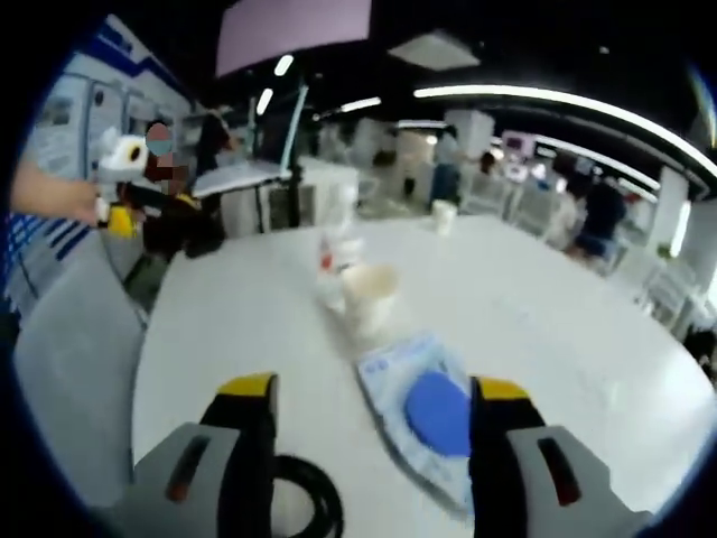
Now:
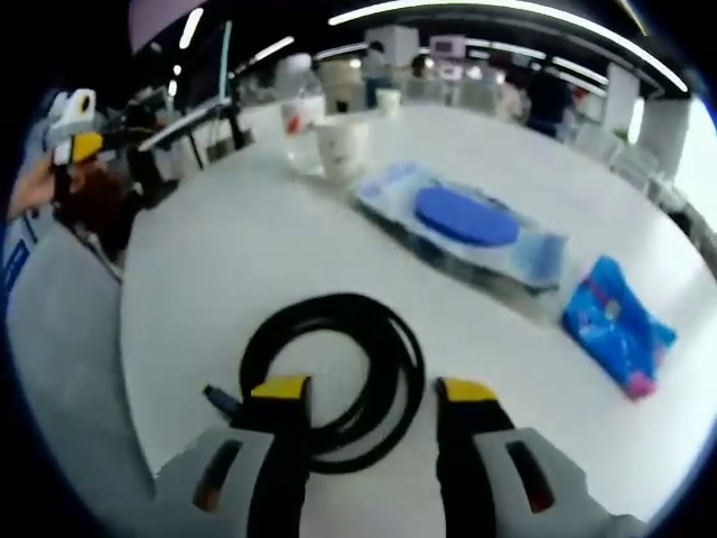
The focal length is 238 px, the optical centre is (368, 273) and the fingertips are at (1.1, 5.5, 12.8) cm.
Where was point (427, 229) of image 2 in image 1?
[404, 428]
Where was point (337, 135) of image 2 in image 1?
[359, 302]
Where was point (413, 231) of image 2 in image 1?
[389, 432]
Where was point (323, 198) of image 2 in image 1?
[333, 353]
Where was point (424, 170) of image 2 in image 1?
[435, 348]
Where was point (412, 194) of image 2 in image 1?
[411, 380]
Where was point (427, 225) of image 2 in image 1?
[406, 424]
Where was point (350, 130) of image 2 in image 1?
[372, 302]
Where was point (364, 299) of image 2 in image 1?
[326, 481]
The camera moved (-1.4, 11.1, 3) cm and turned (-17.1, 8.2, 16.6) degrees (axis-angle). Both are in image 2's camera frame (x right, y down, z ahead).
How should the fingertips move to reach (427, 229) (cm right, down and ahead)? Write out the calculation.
Same point in image 1: (404, 428)
Lens distortion: too large to triangulate
Depth ≈ 19.3 cm
Right of the camera ≈ 4.9 cm
Down from the camera ≈ -3.8 cm
Offset = (right, down, depth) - fingertips = (4.9, -3.8, 19.3) - (1.1, 5.5, 12.8) = (3.8, -9.3, 6.5) cm
Would the fingertips close on that exact spot? no
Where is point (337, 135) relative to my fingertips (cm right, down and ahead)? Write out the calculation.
Same point in image 1: (359, 302)
Lens distortion: too large to triangulate
Depth ≈ 22.4 cm
Right of the camera ≈ -3.4 cm
Down from the camera ≈ -15.0 cm
Offset = (right, down, depth) - fingertips = (-3.4, -15.0, 22.4) - (1.1, 5.5, 12.8) = (-4.5, -20.5, 9.6) cm
Would the fingertips close on that exact spot? no
